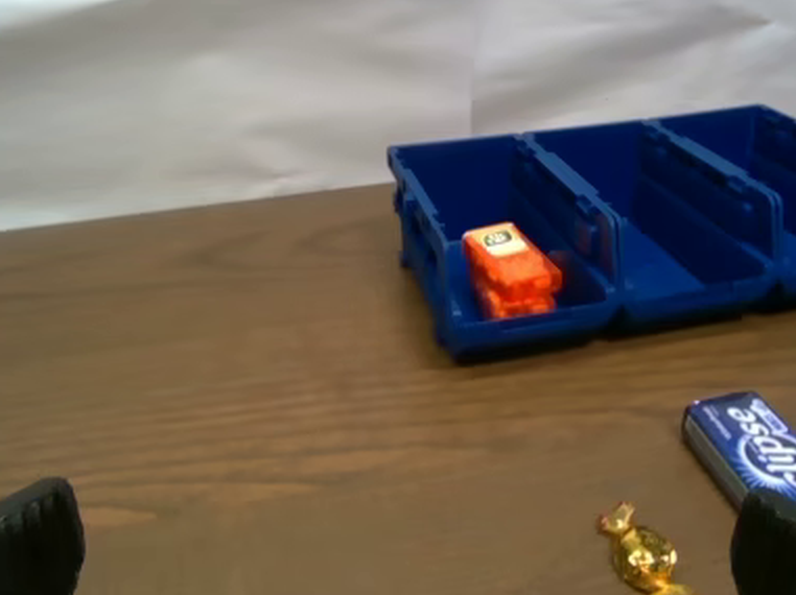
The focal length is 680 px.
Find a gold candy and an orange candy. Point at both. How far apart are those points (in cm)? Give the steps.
Gold candy: at (642, 548), depth: about 27.3 cm
Orange candy: at (517, 276), depth: about 39.6 cm
Difference in the image plane: about 11.4 cm
Depth difference = 39.6 - 27.3 = 12.3 cm
Distance = sqrt(difference in the image plane^2 + depth difference^2) = sqrt(11.4^2 + 12.3^2) = 16.8 cm
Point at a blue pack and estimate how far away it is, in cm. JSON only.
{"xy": [753, 454], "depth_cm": 29.6}
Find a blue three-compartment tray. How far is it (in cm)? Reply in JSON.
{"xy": [707, 213], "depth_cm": 44.1}
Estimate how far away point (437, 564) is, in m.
0.28
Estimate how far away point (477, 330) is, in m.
0.37
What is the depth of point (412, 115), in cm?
60.5
